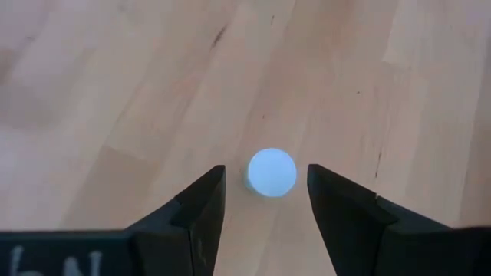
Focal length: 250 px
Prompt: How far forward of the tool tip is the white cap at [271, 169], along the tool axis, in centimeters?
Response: 2.4 cm

